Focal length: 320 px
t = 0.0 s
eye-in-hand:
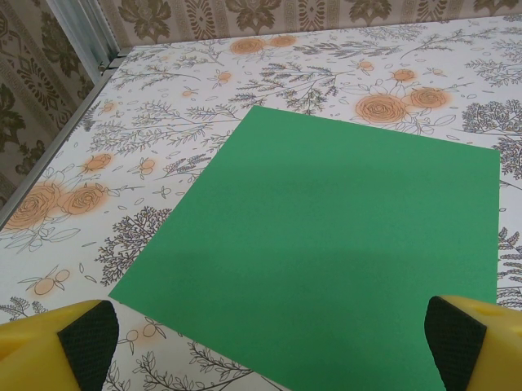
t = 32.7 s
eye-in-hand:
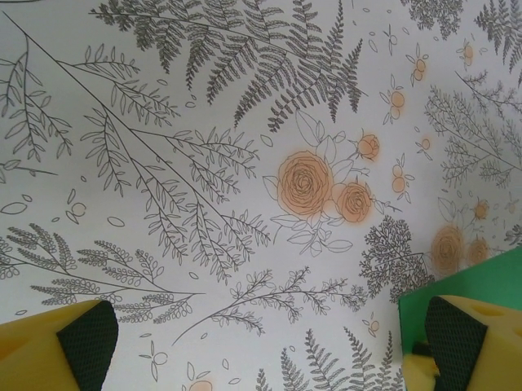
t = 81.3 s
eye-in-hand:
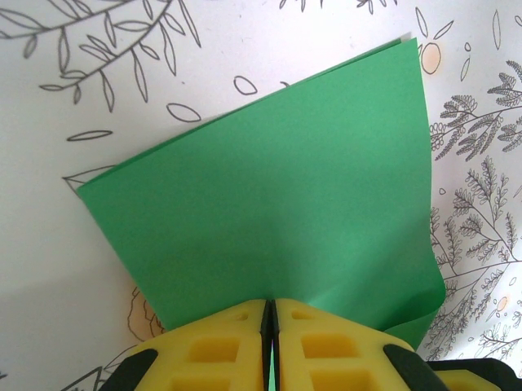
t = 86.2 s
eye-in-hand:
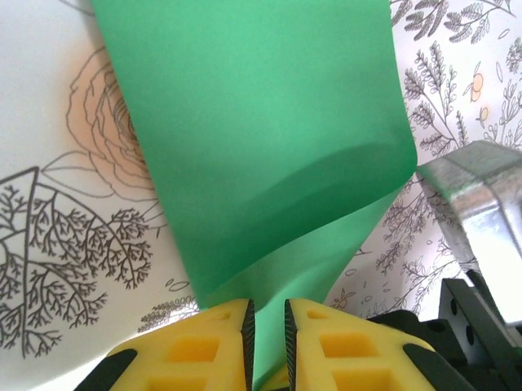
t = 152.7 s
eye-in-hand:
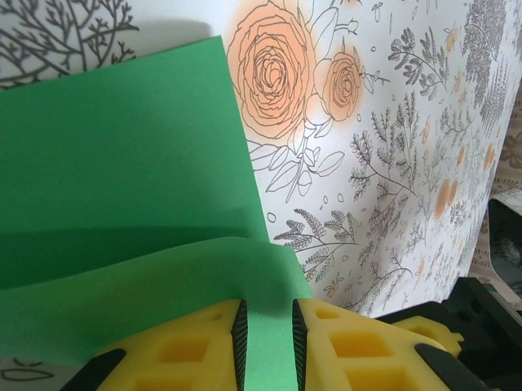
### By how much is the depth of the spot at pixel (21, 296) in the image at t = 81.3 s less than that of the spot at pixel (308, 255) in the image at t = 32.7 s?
135 millimetres

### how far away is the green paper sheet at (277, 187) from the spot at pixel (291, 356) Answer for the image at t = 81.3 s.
Roughly 40 millimetres

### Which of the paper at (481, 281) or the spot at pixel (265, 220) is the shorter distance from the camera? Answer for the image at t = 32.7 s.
The spot at pixel (265, 220)

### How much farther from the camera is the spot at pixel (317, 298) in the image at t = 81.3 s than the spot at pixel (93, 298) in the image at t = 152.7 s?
35 millimetres

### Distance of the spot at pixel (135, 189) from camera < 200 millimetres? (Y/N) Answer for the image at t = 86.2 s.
Y

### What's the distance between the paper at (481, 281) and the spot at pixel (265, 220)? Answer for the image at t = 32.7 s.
Roughly 221 millimetres

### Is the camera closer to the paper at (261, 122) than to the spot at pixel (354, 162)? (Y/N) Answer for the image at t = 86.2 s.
Y

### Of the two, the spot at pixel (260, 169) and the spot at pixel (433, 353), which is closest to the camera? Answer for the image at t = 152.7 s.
The spot at pixel (433, 353)

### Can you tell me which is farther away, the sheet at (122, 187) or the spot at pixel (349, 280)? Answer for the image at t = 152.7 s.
The spot at pixel (349, 280)

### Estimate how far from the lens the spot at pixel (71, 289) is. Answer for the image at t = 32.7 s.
Roughly 142 millimetres

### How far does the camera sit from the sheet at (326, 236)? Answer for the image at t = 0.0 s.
Roughly 190 millimetres

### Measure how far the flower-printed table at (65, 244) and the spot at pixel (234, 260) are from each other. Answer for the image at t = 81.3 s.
Roughly 38 millimetres

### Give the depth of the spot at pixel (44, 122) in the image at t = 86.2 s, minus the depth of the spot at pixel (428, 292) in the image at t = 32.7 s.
-177 millimetres

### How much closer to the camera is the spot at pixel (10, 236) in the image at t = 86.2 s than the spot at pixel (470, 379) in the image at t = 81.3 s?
37 millimetres

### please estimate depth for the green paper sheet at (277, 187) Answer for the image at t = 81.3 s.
Roughly 83 millimetres

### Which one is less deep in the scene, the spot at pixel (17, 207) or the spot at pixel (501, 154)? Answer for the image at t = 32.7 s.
The spot at pixel (17, 207)

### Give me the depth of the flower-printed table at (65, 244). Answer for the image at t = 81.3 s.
Roughly 64 millimetres

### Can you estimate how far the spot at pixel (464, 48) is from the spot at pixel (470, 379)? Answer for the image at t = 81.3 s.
Roughly 113 millimetres

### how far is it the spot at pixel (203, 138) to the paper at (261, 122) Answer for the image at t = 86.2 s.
Roughly 20 millimetres

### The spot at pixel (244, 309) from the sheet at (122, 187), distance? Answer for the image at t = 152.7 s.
Roughly 44 millimetres

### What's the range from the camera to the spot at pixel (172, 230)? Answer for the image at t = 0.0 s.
Roughly 207 millimetres

